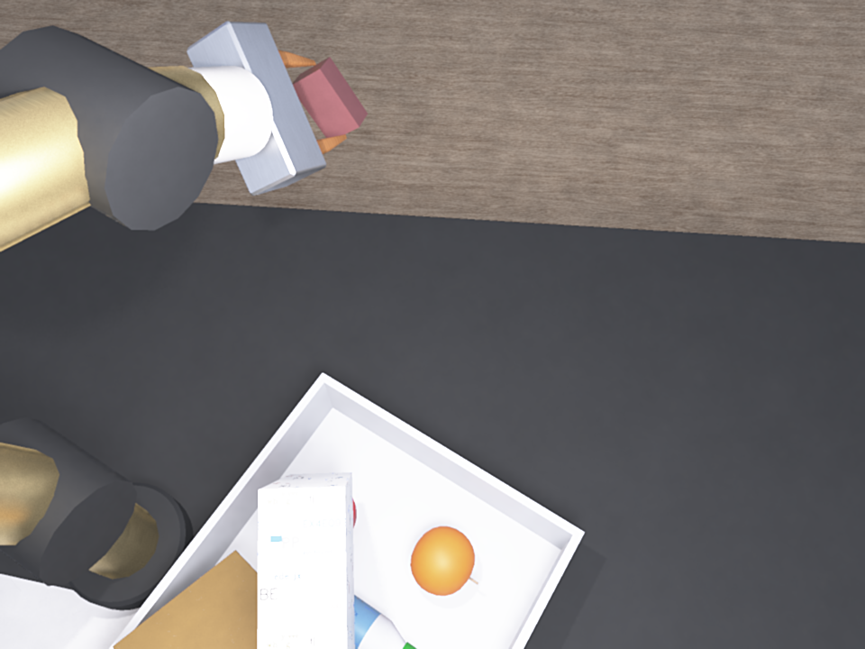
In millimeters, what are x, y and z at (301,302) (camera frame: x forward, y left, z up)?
(870, 158, 27)

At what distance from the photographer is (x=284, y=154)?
1.784ft

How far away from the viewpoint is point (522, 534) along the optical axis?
28.99 inches

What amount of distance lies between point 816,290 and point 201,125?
29.60 inches

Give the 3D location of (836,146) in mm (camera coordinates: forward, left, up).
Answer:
(1784, -998, 440)

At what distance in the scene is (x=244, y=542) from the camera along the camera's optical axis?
2.405 feet

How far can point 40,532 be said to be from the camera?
1.668 feet

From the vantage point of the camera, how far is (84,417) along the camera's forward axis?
801 mm

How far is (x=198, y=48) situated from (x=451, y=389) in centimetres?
43.9

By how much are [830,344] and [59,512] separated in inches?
31.77

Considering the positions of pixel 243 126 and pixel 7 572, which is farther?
pixel 7 572

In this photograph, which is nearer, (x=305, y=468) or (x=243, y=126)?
(x=243, y=126)

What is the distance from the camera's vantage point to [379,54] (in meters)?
1.94

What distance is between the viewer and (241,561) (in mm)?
637

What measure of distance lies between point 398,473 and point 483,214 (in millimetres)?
1023

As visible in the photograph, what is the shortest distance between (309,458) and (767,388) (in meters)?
0.52

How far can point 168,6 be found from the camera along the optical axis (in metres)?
2.03

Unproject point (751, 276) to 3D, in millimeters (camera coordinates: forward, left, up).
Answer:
(886, -391, 59)

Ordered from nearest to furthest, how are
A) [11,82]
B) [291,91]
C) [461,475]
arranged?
1. [11,82]
2. [291,91]
3. [461,475]

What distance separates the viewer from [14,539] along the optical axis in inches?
19.86

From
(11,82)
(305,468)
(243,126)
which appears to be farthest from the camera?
(305,468)

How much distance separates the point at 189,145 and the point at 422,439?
375 mm

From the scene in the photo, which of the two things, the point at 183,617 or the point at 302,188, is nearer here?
the point at 183,617
